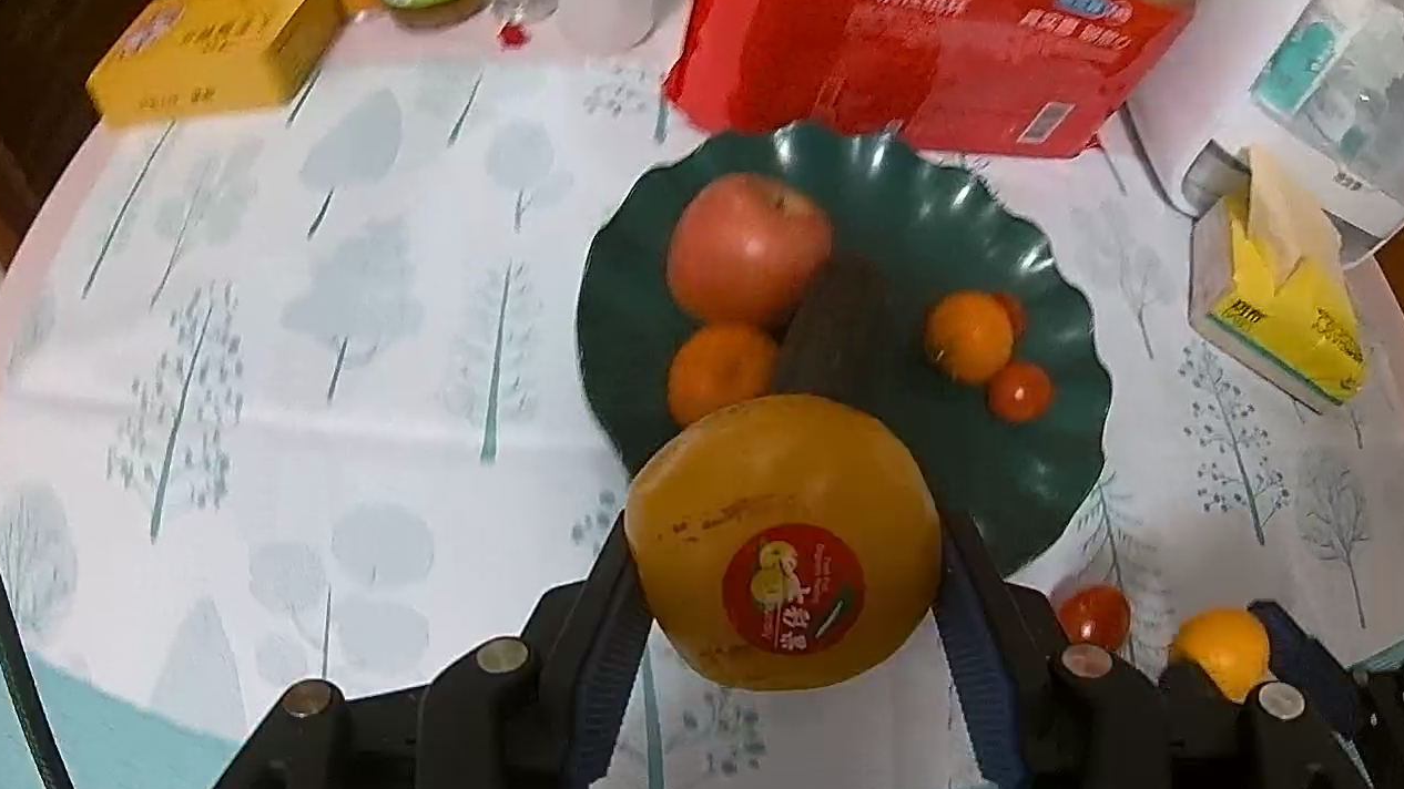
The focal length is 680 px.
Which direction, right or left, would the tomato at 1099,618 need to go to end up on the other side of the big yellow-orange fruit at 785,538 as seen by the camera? left
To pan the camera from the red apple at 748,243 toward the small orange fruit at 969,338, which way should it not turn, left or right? left
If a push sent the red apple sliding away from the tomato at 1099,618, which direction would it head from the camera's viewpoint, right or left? left
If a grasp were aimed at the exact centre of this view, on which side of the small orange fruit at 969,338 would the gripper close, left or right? left
